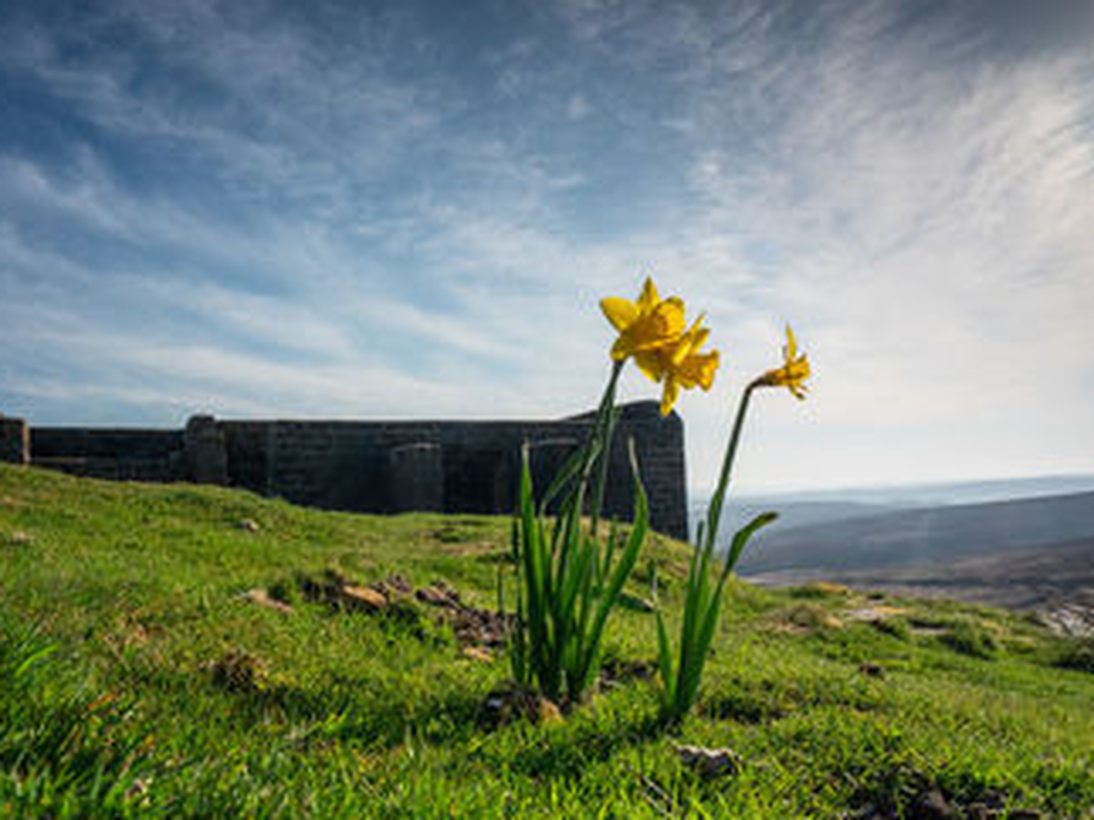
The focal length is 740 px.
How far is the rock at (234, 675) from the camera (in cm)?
293.6
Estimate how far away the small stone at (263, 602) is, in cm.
440.0
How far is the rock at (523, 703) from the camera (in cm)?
288.5
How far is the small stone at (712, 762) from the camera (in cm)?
240.2
